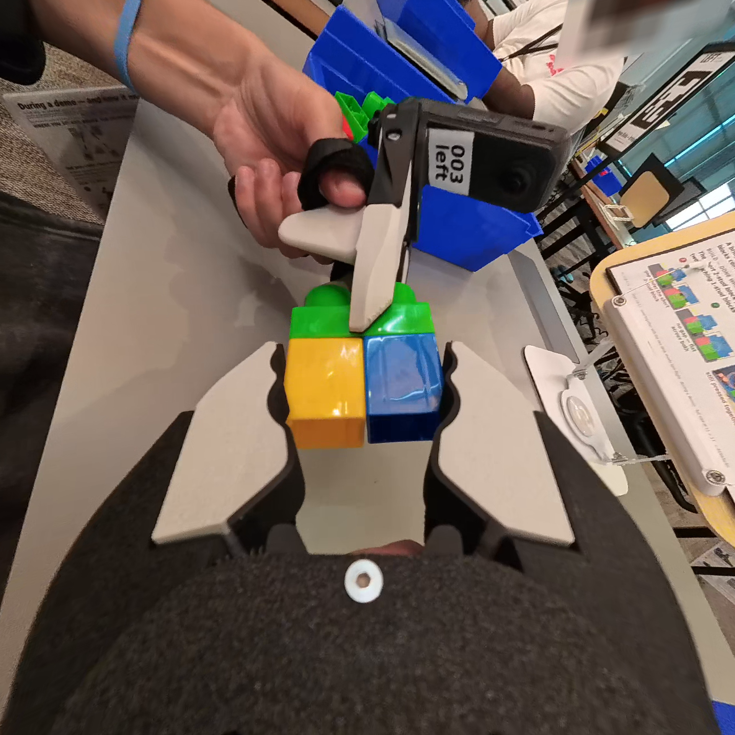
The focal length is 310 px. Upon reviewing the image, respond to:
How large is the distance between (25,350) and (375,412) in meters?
0.258

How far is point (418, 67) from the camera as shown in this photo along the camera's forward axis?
0.657 m

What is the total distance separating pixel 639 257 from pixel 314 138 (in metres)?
0.411

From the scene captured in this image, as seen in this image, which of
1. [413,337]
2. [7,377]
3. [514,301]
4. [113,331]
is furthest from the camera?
[514,301]

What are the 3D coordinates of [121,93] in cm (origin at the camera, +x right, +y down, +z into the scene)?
(-37.9, -42.2, 47.5)

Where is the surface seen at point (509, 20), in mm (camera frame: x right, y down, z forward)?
(486, -1189, 1057)

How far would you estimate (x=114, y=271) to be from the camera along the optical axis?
192 mm

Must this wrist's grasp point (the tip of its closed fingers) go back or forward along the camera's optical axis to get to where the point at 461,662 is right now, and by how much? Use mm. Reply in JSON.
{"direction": "back", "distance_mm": 102}

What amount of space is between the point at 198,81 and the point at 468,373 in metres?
0.248

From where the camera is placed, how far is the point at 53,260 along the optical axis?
24.8 centimetres

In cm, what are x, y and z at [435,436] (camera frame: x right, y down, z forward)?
(1.8, 1.8, 8.1)

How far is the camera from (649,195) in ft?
6.929

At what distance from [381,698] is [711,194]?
7422 millimetres

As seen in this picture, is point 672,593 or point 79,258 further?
point 79,258

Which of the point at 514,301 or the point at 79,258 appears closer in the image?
the point at 79,258

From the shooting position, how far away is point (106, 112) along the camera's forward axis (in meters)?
0.486

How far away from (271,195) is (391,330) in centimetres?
11.9

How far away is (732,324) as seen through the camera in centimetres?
31.2

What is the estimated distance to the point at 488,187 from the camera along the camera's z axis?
0.661 ft

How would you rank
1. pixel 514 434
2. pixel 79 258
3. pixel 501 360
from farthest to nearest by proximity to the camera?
1. pixel 501 360
2. pixel 79 258
3. pixel 514 434

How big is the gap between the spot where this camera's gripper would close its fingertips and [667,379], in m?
0.345

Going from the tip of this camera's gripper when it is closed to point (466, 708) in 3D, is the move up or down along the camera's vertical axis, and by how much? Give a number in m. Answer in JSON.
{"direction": "down", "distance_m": 0.052}

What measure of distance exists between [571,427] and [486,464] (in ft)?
1.471

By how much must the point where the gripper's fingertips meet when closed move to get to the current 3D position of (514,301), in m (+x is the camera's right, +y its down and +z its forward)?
(0.255, -0.105, 0.388)

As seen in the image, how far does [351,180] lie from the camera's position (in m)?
0.144

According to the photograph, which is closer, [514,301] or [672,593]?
[672,593]

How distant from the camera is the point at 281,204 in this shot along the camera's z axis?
184 mm
